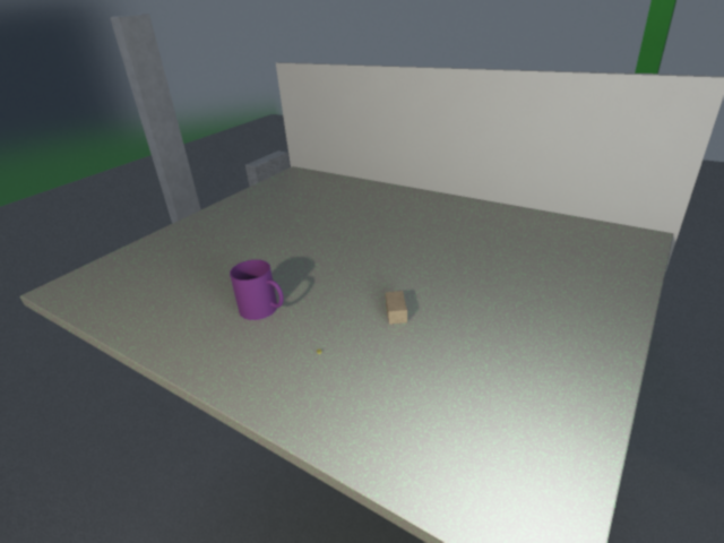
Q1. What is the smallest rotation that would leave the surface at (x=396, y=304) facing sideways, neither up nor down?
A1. 89 deg.

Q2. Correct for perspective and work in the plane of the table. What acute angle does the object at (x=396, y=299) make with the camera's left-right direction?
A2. 87 deg.

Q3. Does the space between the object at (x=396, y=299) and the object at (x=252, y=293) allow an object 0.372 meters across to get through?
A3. No.

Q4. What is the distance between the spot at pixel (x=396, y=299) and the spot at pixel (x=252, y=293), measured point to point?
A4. 0.312 meters.

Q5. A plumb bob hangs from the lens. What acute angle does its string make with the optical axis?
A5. 58 deg.

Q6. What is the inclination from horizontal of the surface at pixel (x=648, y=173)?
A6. 90 deg.

